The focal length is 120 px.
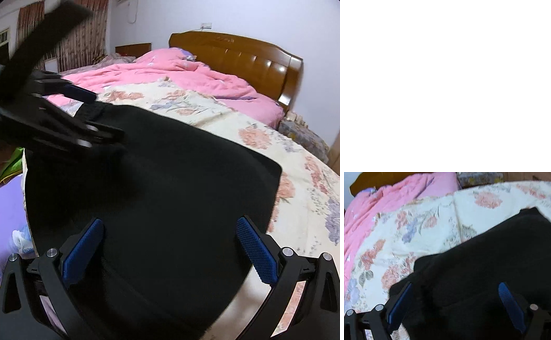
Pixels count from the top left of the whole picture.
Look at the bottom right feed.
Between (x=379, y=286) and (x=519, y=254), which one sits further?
(x=379, y=286)

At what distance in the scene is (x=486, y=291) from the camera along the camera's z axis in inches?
5.11

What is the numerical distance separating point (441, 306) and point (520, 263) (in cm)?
11.5

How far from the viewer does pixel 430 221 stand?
1.179 feet

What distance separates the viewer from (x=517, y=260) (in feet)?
0.453

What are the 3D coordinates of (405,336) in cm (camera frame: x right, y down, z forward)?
(-8.5, 15.7, 18.0)

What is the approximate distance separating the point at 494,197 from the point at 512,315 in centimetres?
37.0

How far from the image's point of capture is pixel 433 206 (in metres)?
0.408

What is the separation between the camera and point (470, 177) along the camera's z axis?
113.7 centimetres

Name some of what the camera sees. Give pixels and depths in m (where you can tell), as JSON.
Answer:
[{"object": "pants", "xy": [505, 279]}, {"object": "pink blanket", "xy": [361, 233], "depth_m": 0.628}]

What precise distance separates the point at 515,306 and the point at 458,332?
2.90 inches

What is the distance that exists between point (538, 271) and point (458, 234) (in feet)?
0.658

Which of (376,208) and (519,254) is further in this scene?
(376,208)

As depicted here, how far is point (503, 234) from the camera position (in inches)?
6.29

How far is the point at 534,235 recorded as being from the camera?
0.147m

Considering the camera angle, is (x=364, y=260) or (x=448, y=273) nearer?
(x=448, y=273)

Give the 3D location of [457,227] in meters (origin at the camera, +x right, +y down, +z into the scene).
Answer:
(0.025, -0.073, 0.301)

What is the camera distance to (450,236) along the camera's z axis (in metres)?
0.290
